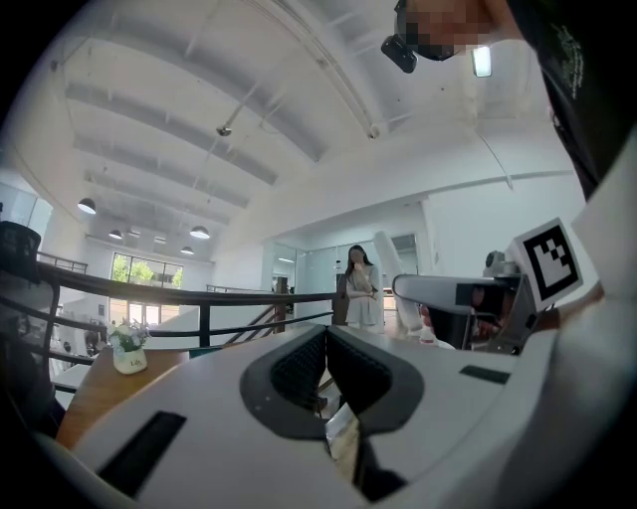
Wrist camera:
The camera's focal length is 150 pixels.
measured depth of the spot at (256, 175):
3.21 m.
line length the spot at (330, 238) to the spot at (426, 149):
3.39 m.
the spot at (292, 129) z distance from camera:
2.21 m.
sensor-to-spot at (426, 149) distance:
1.56 m.
